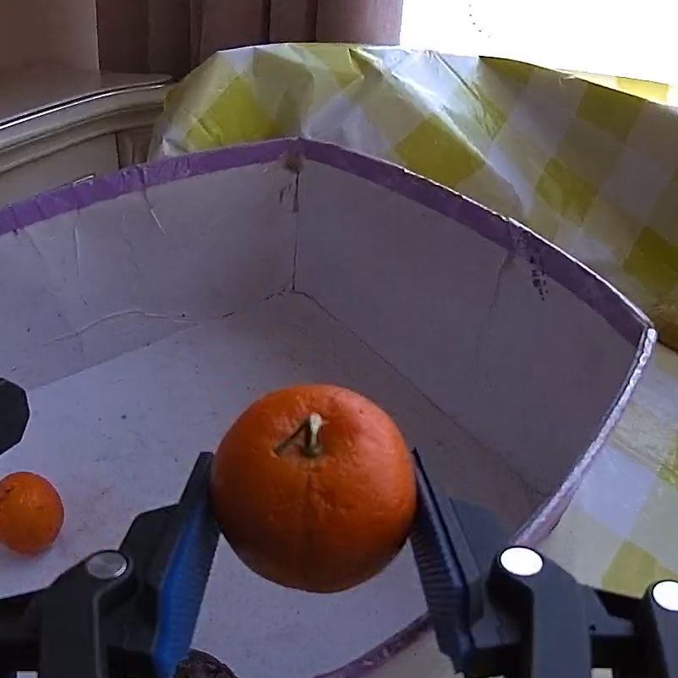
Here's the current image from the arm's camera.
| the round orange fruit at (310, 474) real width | 4.0cm |
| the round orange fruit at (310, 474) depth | 9.2cm |
